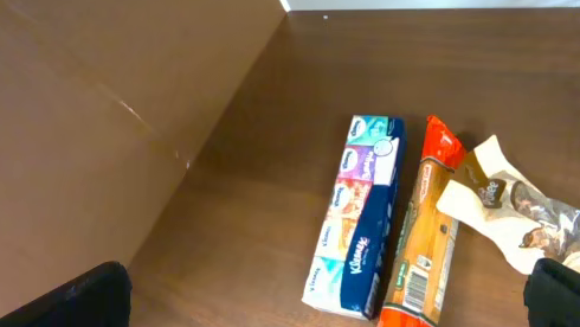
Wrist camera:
Input: If the beige snack packet at column 536, row 228 were dragged vertically to the bottom of the photo, would the bottom-right quarter contain it?
Output: yes
Input: Pulling the beige snack packet at column 536, row 228 toward the side edge of the photo it's farthest from: right or left?
Output: left
